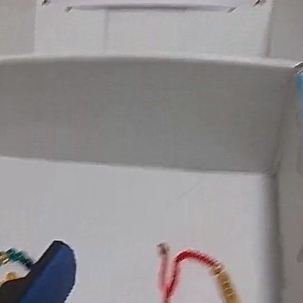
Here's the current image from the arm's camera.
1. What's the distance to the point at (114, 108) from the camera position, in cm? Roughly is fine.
About 27 cm
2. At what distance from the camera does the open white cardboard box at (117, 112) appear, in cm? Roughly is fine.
About 27 cm
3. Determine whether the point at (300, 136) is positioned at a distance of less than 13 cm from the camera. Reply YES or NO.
NO
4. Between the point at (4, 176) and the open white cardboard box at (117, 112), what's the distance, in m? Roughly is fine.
About 0.15 m
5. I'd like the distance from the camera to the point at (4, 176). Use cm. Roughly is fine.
About 33 cm
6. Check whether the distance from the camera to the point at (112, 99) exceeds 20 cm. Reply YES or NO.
YES
